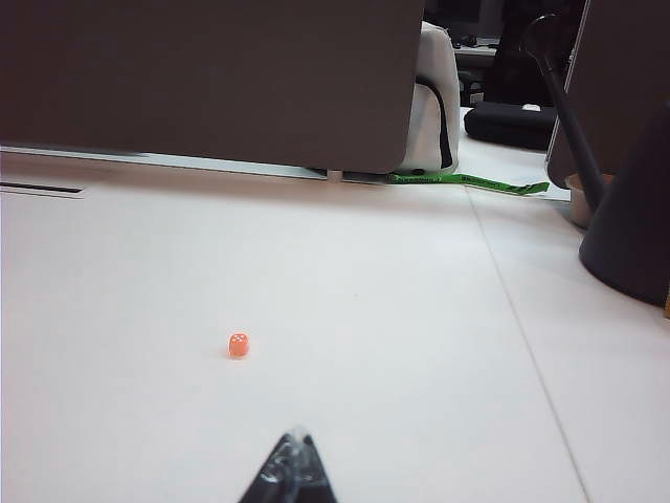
Q: Is the orange dice at pixel 238,346 positioned less than 15cm from the arm's fingertips?
A: No.
